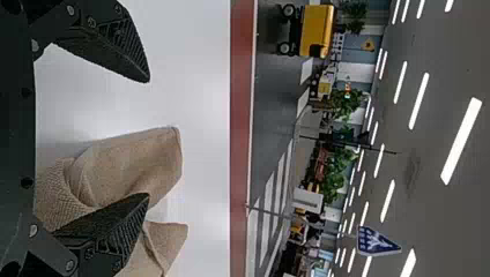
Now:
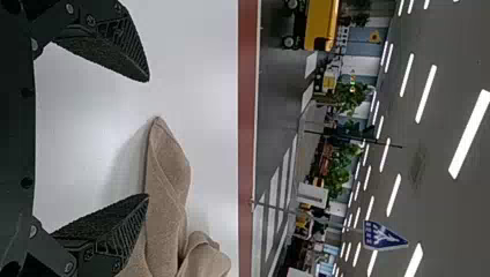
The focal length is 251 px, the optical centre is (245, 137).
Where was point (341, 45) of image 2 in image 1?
[336, 52]
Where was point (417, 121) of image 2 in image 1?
[411, 128]
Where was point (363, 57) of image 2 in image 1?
[358, 63]
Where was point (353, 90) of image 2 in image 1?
[348, 96]
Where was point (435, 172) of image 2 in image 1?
[427, 178]
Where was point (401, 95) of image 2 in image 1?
[395, 102]
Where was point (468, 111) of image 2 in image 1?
[459, 118]
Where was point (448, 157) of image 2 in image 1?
[441, 163]
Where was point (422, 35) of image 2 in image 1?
[415, 43]
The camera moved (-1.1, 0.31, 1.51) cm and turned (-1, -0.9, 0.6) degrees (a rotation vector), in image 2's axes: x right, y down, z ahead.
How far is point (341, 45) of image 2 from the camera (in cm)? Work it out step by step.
Match in image 1: (336, 52)
Lens distortion: small
With the camera's turn undone = (336, 52) rotated by (1, 0.9, -0.6) degrees = (340, 46)
Disparity in x = 340 − 341 = -1 px, too small to triangulate
Depth by eye ≈ 1339.7 cm
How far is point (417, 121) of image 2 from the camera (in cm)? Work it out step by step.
Match in image 1: (411, 128)
Lens distortion: small
With the camera's turn undone = (411, 128) rotated by (1, 0.9, -0.6) degrees = (417, 122)
Disparity in y = 122 − 121 = 1 px, too small to triangulate
Depth by eye ≈ 558.6 cm
